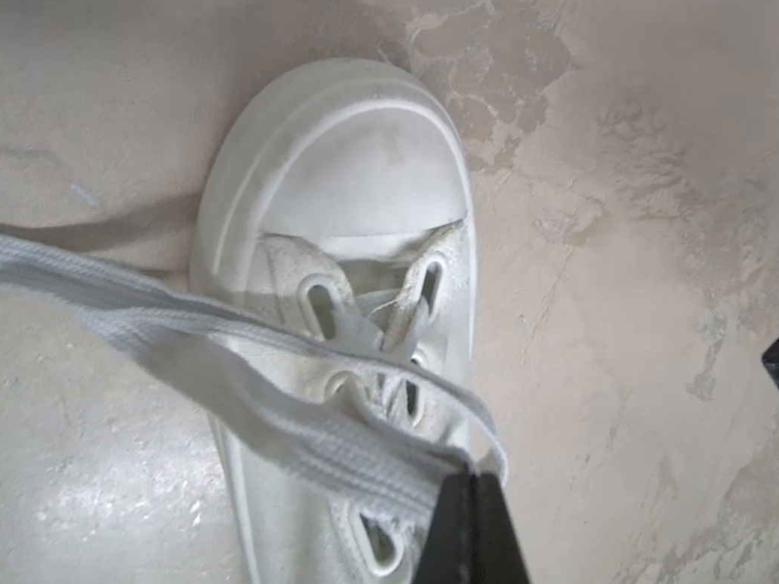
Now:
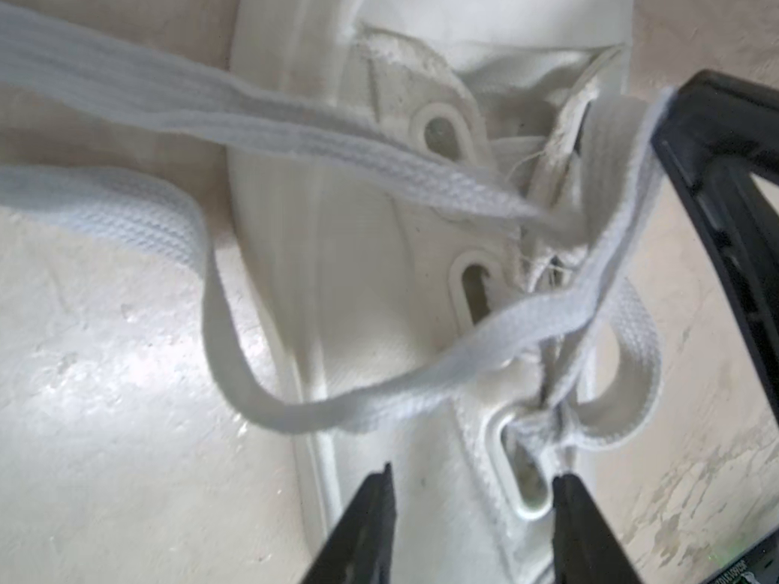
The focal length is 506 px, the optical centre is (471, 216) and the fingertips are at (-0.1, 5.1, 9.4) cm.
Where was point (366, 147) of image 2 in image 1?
[240, 326]
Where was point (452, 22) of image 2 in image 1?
[322, 225]
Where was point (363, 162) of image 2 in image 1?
[240, 335]
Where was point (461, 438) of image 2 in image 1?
[330, 514]
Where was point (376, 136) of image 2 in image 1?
[247, 319]
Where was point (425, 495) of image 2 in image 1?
[308, 562]
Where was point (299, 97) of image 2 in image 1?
[209, 291]
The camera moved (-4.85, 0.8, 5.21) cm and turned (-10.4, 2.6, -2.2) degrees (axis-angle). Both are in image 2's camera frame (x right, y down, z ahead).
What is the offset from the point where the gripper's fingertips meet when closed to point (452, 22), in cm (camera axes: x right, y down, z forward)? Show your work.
Same point in image 1: (322, 225)
Lens distortion: small
Without the rotation = (322, 225) rotated by (10.4, -2.6, 2.2) degrees = (296, 125)
Disparity in x = 296 - 452 = -156 px
Pixels from centre = 296 - 471 = -175 px
Depth = (focal length * move right - pixels from centre * move ahead) / disparity = (506 * (-4.85) - (-175) * 5.21) / (-156) = (-2454.1 - (-911.75)) / (-156) = -1542.35 / (-156) = 9.9 cm
Right of the camera ~ -0.4 cm
Down from the camera ~ -3.6 cm
Offset = (right, down, depth) - fingertips = (-0.4, -3.6, 9.9) - (-0.1, 5.1, 9.4) = (-0.3, -8.7, 0.5) cm
Between the fingers? no
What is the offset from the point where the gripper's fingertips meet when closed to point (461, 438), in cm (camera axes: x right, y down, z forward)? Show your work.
Same point in image 1: (330, 514)
Lens distortion: small
Without the rotation = (330, 514) rotated by (10.4, -2.6, 2.2) degrees = (309, 399)
Disparity in x = 309 - 461 = -152 px
Pixels from centre = 309 - 471 = -162 px
Depth = (focal length * move right - pixels from centre * move ahead) / disparity = (506 * (-4.85) - (-162) * 5.21) / (-152) = (-2454.1 - (-844.02)) / (-152) = -1610.08 / (-152) = 10.6 cm
Right of the camera ~ -0.2 cm
Down from the camera ~ 4.4 cm
Offset = (right, down, depth) - fingertips = (-0.2, 4.4, 10.6) - (-0.1, 5.1, 9.4) = (-0.1, -0.7, 1.2) cm
Between the fingers? maybe
